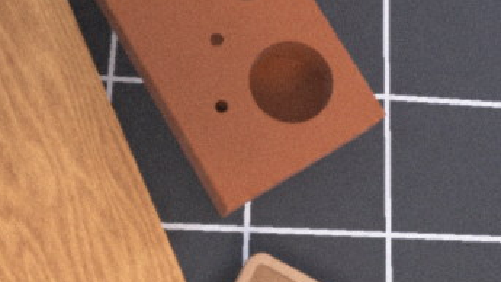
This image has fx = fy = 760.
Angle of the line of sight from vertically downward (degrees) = 13
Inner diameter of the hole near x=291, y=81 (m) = 0.03
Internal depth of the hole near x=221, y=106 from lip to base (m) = 0.01
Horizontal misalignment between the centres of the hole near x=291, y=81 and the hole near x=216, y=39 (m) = 0.03
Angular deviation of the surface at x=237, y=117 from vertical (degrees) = 90
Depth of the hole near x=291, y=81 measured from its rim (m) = 0.02
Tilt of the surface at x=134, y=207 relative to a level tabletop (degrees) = 8
